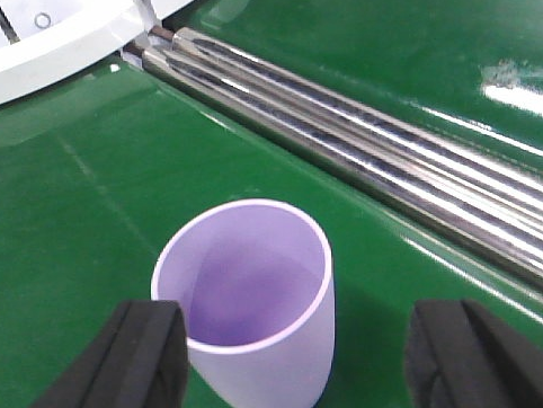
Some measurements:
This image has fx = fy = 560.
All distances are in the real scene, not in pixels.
Please give distance of pixel <18, 80> from pixel <147, 276>. A rough figure will do. 27 cm
From pixel <349, 79>, how far is pixel <227, 90>? A rough figure will do. 11 cm
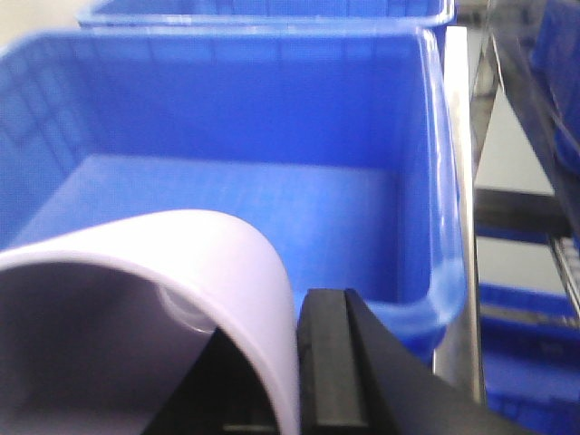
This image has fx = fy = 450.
Please give distance of pixel <192, 132> from pixel <14, 52>. A rough figure will do. 19 cm
From pixel <73, 86>, how far is pixel <459, 136>? A rough figure will do. 44 cm
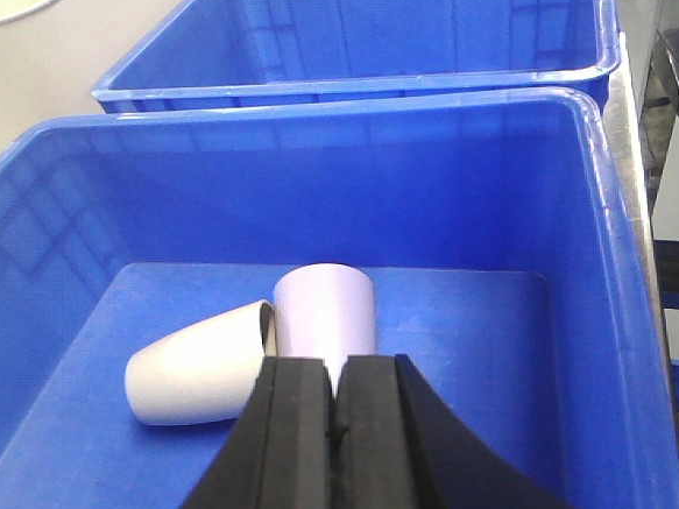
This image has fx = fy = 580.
Please give distance of pixel <323, 490> from pixel <124, 445>. A rough figure will do. 38 cm
From pixel <97, 388>, how far is pixel <96, 86>? A rough figure will do. 26 cm
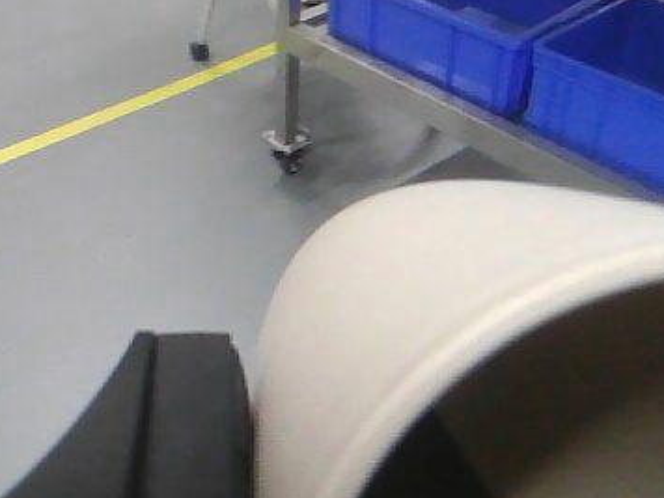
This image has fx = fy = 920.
Please give distance of pixel <635, 472> from pixel <232, 75>. A rough figure will do. 241 cm
From pixel <179, 64>, how far is pixel <554, 301>? A rough figure will do. 253 cm
